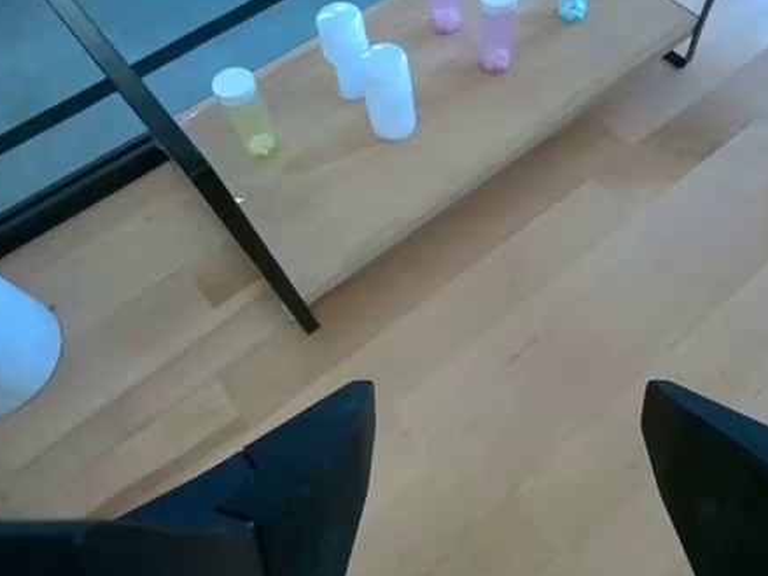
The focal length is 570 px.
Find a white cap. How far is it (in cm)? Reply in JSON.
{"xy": [233, 83], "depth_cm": 36.5}
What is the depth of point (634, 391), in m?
0.383
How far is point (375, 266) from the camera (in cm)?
42.7
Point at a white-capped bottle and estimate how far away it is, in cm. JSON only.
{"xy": [389, 91], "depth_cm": 37.8}
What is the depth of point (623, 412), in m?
0.377
